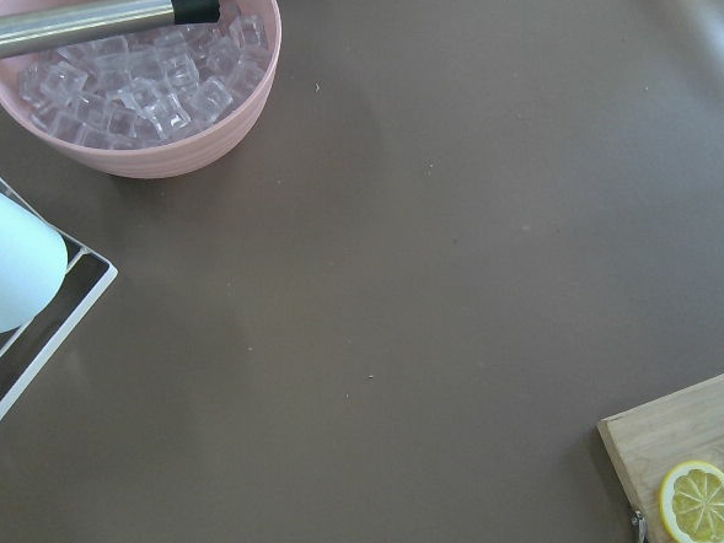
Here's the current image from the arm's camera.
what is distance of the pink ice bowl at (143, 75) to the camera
~413 mm.
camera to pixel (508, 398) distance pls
~419 mm.
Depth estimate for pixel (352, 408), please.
~408 mm.
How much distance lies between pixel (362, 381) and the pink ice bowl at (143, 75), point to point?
~272 mm.
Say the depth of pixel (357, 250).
~450 mm.
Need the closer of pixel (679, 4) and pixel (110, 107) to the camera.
Pixel (110, 107).
